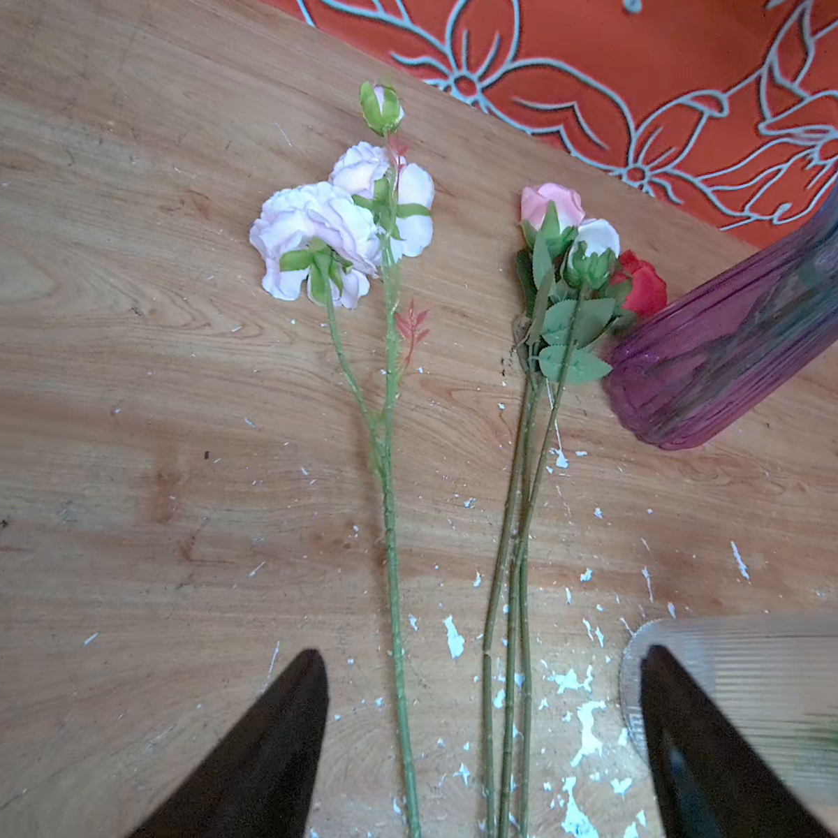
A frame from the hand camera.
If the photo were rotated a quarter turn counterclockwise, would the purple vase at 778,327 end up nearer the top or bottom?
top
If the camera image were accidentally flipped horizontally once, which side of the gripper would the purple vase at 778,327 be on, left or right?
left
